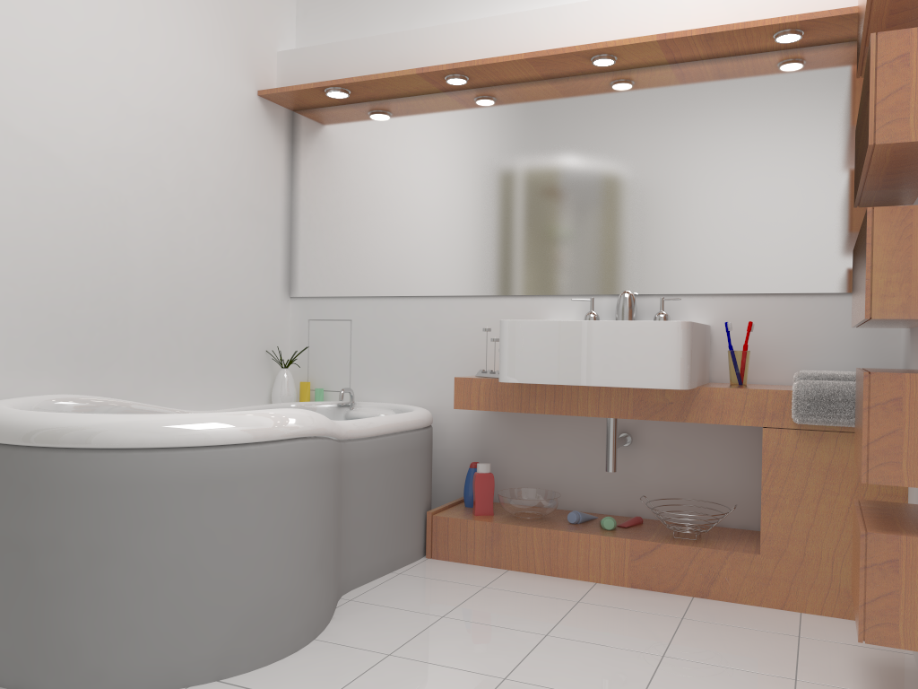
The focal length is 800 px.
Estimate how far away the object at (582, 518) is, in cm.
305.5
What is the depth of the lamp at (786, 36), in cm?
274.4
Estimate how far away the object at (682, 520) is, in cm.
283.1
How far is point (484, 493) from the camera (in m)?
3.096
